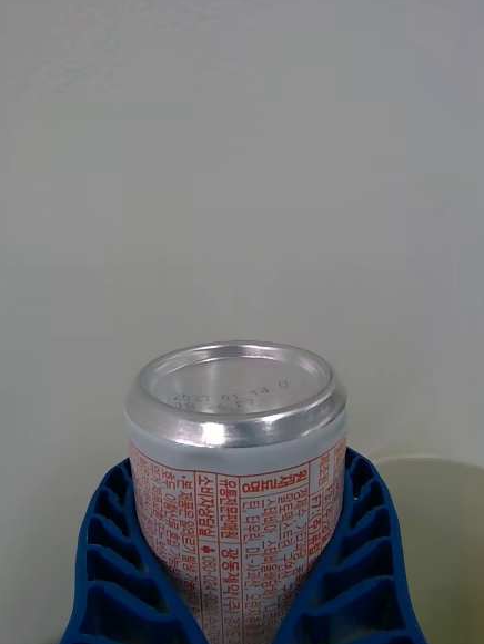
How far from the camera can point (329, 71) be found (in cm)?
23.7

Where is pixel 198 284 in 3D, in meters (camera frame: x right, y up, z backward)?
(-0.022, 0.019, -0.215)

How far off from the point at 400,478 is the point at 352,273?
18.8cm

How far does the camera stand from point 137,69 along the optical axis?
0.18 m

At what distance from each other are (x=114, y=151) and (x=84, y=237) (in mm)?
38

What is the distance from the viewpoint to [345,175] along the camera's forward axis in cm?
26.3

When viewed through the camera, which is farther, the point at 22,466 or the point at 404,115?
the point at 404,115

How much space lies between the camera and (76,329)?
0.18 metres

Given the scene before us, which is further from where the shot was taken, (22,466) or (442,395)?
(442,395)

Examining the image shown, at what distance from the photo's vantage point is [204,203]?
8.19 inches

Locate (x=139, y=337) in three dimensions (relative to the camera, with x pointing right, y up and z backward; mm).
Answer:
(-47, -7, -202)

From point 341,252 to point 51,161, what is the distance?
6.91 inches

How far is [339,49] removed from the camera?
237 mm

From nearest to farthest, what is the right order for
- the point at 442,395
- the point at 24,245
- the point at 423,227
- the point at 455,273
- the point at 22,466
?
the point at 24,245, the point at 22,466, the point at 423,227, the point at 455,273, the point at 442,395

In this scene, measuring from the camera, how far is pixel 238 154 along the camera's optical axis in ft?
0.70

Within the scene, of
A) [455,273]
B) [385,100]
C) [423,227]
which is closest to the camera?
[385,100]

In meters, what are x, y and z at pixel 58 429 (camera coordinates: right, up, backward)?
(-0.080, -0.047, -0.191)

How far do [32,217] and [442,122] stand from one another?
28.2 centimetres

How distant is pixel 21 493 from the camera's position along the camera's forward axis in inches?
7.45

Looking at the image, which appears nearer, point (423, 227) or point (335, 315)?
point (335, 315)

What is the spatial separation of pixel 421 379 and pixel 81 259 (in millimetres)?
303

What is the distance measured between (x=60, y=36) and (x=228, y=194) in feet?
0.30

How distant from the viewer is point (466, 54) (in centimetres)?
30.3
